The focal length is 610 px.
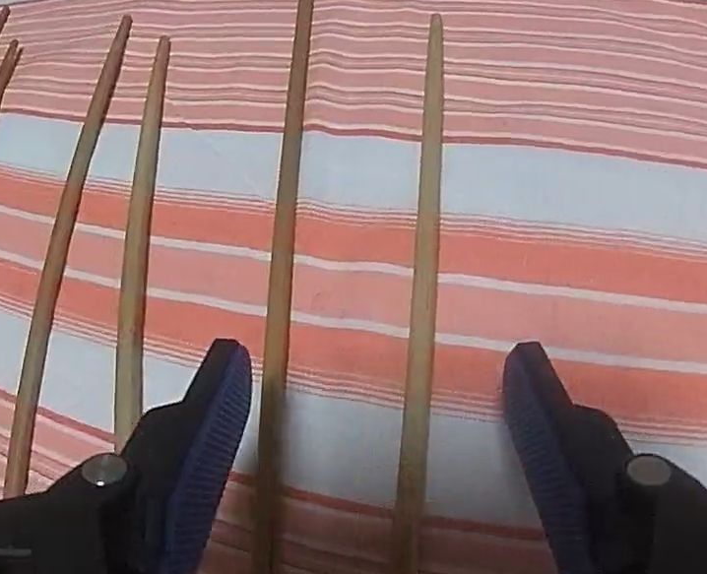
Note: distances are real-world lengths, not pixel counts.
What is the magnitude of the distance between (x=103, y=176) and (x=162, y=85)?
0.045 metres

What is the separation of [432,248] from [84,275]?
112mm

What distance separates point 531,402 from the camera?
10.1 cm

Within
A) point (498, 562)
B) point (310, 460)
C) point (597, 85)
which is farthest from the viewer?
point (597, 85)

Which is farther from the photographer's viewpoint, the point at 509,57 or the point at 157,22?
the point at 157,22

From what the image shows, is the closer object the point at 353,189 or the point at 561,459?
the point at 561,459

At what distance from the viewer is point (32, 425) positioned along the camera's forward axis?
165 mm

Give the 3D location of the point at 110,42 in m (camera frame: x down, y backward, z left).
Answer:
(-0.104, -0.238, 0.109)

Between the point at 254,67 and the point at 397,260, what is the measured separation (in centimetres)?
9.9

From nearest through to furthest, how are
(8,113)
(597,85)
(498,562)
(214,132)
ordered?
(498,562)
(597,85)
(214,132)
(8,113)

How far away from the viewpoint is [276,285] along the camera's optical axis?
0.173 m

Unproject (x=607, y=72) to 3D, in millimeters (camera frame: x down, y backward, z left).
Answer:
(-70, -183, -86)

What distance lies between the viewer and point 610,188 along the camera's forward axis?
0.542ft

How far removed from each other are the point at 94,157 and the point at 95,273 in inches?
1.99

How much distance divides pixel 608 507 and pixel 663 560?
0.043 feet

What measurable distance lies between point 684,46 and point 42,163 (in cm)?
24.6

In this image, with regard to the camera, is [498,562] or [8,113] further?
[8,113]

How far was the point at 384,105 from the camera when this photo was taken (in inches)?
7.65

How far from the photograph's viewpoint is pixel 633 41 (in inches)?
7.33

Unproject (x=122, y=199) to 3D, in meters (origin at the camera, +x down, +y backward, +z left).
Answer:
(-0.028, -0.197, 0.080)

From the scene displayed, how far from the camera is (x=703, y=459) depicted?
5.07 inches

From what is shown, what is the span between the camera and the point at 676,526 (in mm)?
65

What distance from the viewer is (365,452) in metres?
0.148
